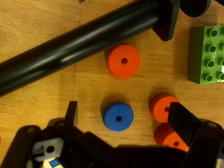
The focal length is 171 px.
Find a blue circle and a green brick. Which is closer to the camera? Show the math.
Blue circle: pixel (118, 116), depth ≈ 20.7 cm
Green brick: pixel (213, 53), depth ≈ 18.3 cm
Compare the depths: 18.3 < 20.7
Closer to the camera: green brick
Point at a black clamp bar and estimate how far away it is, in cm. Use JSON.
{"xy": [53, 58], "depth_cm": 14.2}
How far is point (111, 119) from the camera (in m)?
0.199
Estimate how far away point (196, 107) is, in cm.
22.3
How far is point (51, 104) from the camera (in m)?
0.199
